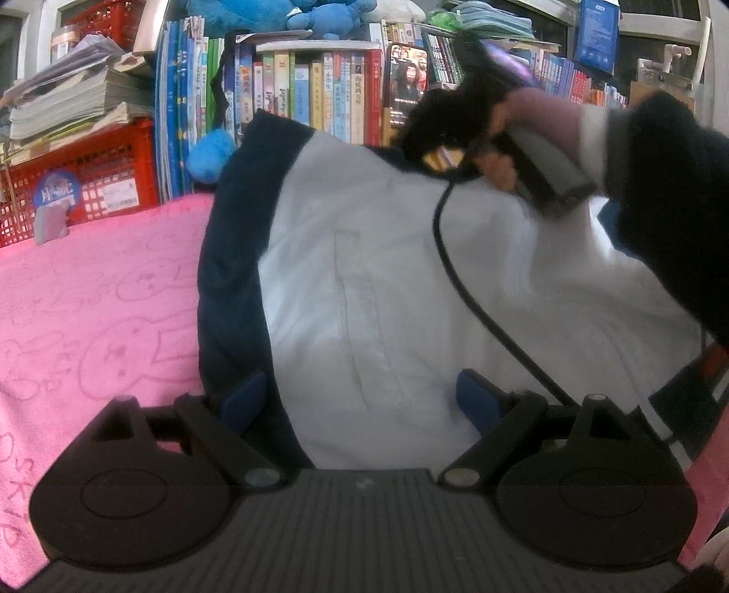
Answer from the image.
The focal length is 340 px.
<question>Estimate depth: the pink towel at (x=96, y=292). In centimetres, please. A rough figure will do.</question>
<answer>22 centimetres</answer>
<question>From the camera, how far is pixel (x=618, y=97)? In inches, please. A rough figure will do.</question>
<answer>21 inches</answer>
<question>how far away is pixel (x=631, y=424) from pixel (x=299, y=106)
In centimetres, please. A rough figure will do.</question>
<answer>56 centimetres</answer>
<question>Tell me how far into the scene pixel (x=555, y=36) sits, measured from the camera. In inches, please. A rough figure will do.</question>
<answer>25 inches</answer>
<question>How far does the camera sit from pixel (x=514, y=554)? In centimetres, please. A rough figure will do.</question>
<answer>4 centimetres</answer>
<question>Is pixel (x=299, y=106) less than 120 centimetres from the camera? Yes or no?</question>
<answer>Yes</answer>
